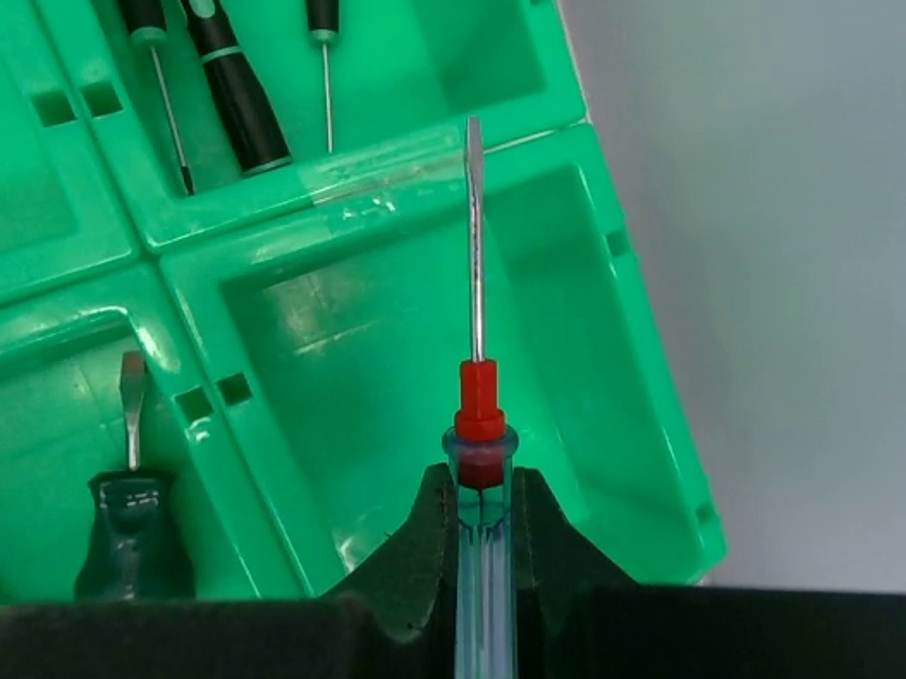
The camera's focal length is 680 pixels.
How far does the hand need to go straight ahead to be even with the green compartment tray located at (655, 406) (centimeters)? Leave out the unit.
5
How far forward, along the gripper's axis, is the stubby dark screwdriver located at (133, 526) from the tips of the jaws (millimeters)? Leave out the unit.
21
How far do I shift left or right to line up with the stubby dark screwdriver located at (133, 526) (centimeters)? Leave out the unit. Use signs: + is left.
+11
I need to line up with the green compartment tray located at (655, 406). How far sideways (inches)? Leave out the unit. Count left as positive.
-2
